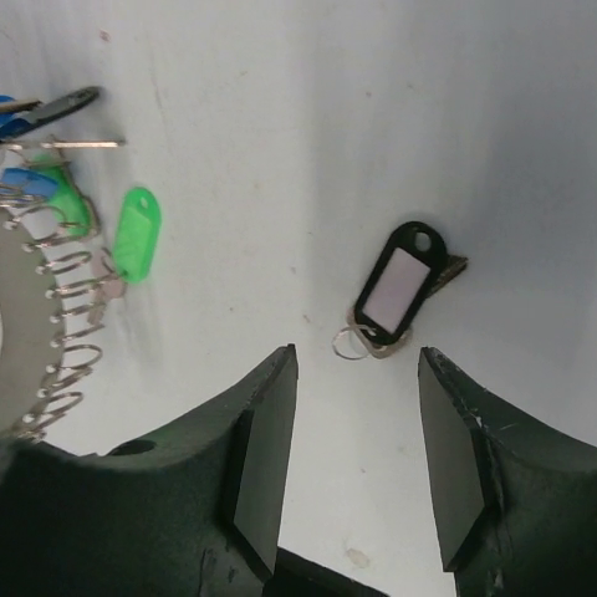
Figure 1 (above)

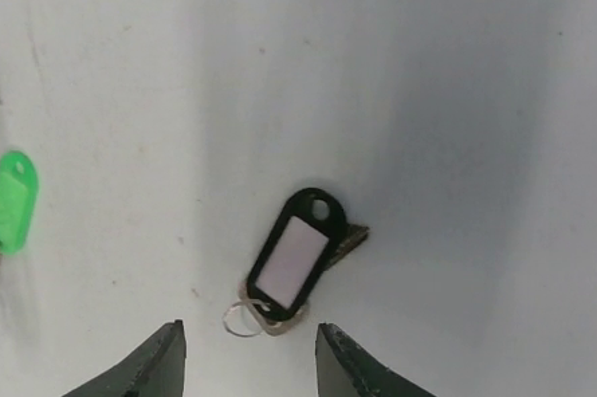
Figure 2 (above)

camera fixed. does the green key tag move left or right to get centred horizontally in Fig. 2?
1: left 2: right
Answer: 2
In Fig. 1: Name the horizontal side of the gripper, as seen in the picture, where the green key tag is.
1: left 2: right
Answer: 1
